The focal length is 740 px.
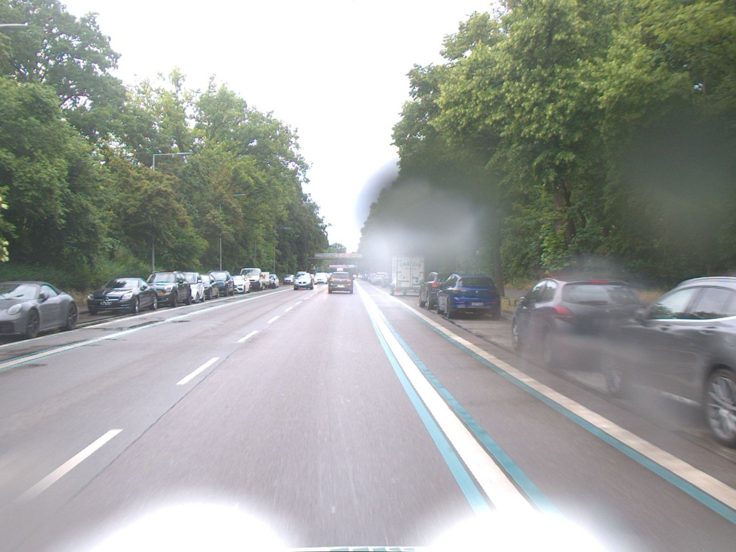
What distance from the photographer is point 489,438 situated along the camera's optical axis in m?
6.80

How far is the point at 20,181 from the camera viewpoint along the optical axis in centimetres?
2325

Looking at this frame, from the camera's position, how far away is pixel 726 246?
2600cm

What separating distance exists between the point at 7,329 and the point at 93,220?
51.3 ft

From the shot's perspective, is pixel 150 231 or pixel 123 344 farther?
pixel 150 231

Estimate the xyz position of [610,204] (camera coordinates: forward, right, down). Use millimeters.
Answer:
(31381, 10163, -2859)

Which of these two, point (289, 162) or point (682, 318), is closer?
point (682, 318)

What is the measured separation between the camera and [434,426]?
7339 mm

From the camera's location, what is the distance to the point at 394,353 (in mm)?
13774

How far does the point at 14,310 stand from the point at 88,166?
13.6 metres

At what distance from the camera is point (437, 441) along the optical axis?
6.73 meters

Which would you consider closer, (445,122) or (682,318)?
(682,318)

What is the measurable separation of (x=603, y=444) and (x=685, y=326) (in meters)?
1.94

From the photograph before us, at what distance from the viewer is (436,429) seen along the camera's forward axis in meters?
7.19

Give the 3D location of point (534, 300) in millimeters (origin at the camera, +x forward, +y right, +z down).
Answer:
(14290, 3191, 438)

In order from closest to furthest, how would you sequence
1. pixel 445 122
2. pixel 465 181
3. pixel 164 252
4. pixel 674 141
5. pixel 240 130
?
1. pixel 445 122
2. pixel 674 141
3. pixel 465 181
4. pixel 164 252
5. pixel 240 130

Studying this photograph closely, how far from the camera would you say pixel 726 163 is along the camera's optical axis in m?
20.4

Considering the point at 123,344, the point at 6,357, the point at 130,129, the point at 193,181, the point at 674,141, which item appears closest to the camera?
the point at 6,357

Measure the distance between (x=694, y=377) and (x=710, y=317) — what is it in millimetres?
662

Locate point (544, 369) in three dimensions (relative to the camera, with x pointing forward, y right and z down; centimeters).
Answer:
(1177, 278, 140)

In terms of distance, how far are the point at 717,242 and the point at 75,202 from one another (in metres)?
24.7

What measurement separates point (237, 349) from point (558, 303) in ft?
19.5

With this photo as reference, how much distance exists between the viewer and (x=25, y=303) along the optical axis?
17.1 metres
